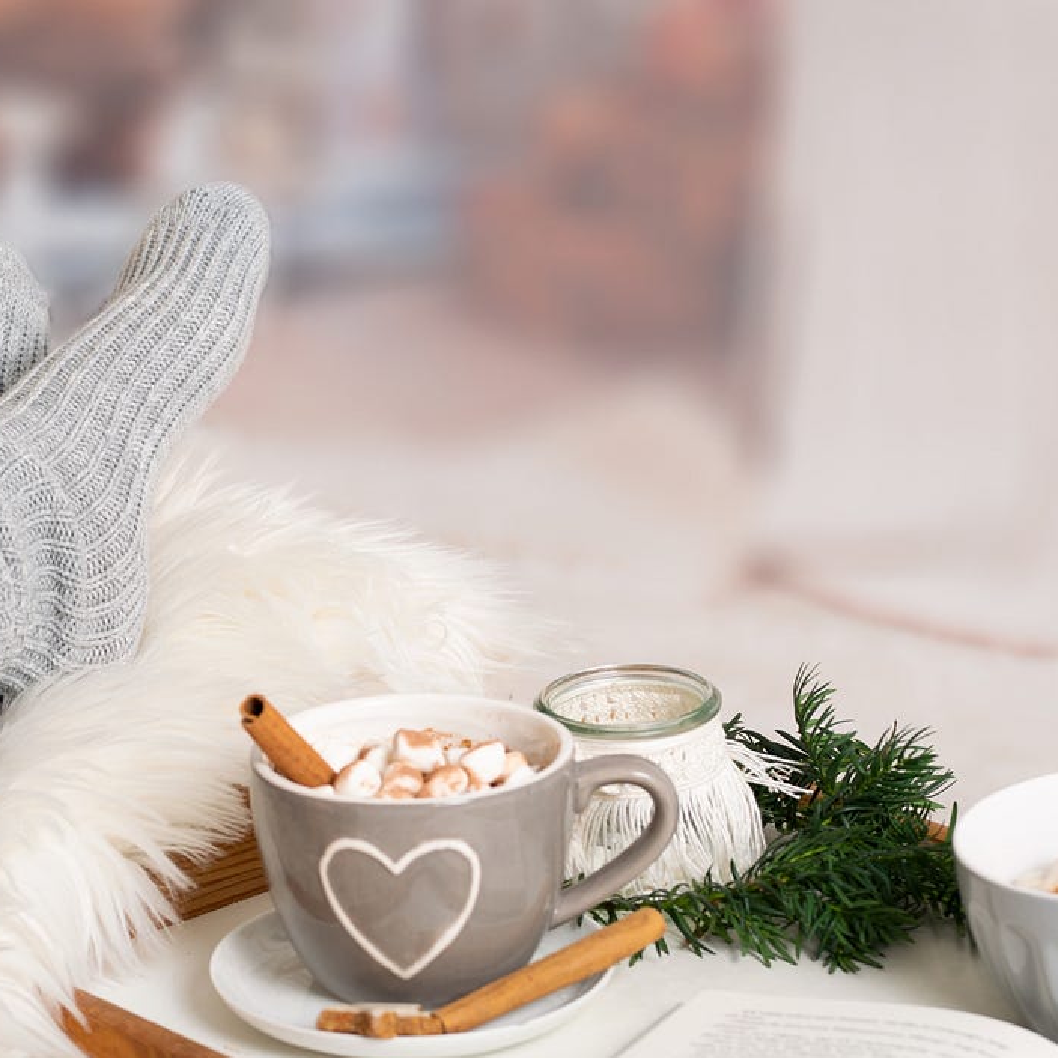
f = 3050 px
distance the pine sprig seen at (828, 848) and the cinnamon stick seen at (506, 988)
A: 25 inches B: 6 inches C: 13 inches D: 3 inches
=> B
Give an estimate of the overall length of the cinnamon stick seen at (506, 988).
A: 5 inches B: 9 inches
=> A
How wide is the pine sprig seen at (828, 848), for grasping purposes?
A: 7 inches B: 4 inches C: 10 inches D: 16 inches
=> B
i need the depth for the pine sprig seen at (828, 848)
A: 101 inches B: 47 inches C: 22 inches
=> B
